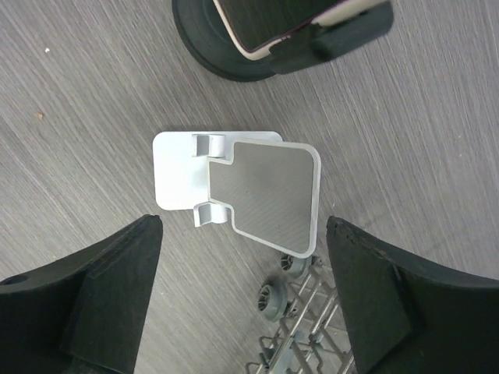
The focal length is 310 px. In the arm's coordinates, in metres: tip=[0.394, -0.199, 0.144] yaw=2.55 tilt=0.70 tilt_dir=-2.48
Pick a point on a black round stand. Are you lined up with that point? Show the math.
Black round stand: pixel (205, 37)
Going straight down, the gripper lands at: (208, 181)
Gap right in the image ≈ -0.002 m
Gap up in the image ≈ 0.112 m
Image right, in the arm's axes = (cos(yaw), sin(yaw)) = (cos(2.55), sin(2.55)) = (-0.830, 0.558)
Image up, in the arm's axes = (-sin(yaw), cos(yaw)) = (-0.558, -0.830)
Move = gap right · image right + gap up · image up = -0.002 · (-0.830, 0.558) + 0.112 · (-0.558, -0.830) = (-0.061, -0.094) m
Target = tip + move = (0.394, -0.199) + (-0.061, -0.094) = (0.333, -0.293) m
Length of the move = √((-0.061)² + (-0.094)²) = 0.112 m
Lined up (within 0.02 m)? 0.112 ≥ 0.02, so no
